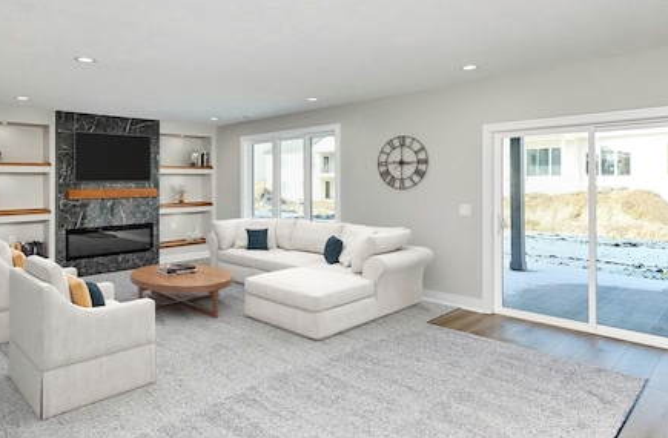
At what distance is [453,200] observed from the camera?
17.9ft

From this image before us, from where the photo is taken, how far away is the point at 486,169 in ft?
17.0

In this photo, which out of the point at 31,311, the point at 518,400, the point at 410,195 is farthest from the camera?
the point at 410,195

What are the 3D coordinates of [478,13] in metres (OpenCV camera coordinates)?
(0.92, -1.33, 3.02)

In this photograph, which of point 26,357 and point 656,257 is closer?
point 26,357

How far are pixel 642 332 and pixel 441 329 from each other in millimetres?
1674

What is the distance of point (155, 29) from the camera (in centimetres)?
303

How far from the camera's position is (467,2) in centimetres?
282

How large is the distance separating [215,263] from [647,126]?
204 inches

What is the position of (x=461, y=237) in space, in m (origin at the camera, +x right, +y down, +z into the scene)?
(1.40, 0.19, 5.45)

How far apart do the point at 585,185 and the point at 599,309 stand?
1.17 metres

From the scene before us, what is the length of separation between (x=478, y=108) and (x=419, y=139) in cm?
77

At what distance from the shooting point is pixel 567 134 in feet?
15.7

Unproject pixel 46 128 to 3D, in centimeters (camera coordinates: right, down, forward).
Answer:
(-432, -135, 641)

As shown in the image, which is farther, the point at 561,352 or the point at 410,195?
the point at 410,195

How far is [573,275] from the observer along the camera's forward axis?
4.92 metres

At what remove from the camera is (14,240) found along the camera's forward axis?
6139mm

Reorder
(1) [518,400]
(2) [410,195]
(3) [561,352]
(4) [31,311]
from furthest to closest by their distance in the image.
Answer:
(2) [410,195], (3) [561,352], (1) [518,400], (4) [31,311]

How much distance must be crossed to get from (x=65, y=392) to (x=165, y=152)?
239 inches

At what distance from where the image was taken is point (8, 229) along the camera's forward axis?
627cm

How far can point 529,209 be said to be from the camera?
16.8 feet

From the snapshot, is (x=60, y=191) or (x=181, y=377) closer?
(x=181, y=377)

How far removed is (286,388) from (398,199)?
3274mm
